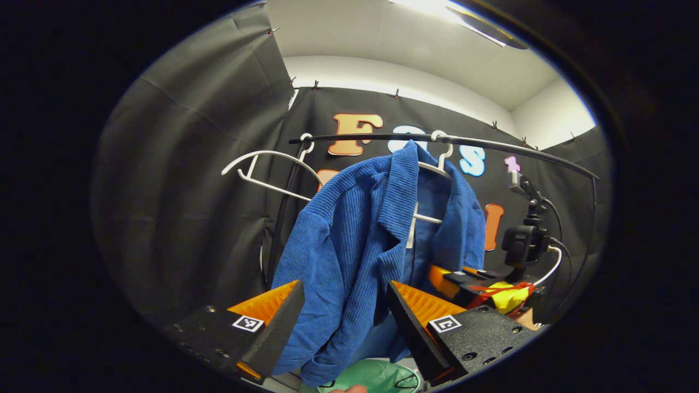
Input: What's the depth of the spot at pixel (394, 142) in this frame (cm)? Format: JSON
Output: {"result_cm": 85.2}
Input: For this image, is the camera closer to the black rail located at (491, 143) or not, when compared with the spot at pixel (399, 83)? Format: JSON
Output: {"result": true}
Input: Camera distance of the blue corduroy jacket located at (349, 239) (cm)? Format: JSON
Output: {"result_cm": 20.5}
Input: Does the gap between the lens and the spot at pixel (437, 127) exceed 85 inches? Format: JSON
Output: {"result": false}
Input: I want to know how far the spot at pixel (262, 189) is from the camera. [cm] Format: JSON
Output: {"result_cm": 84.0}
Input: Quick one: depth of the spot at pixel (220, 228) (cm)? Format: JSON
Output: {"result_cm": 54.1}
